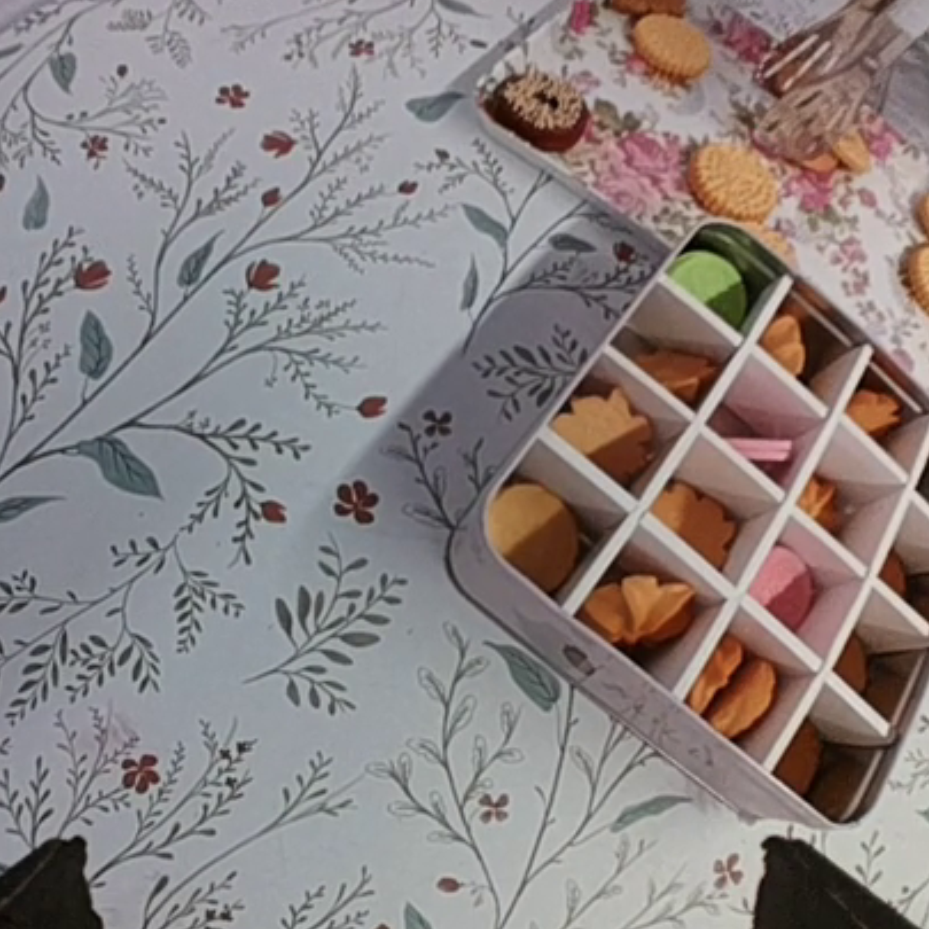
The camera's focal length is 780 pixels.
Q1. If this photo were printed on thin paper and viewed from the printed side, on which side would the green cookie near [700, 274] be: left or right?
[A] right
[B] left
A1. [A] right

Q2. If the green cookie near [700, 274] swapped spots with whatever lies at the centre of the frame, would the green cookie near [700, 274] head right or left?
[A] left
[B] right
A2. [A] left

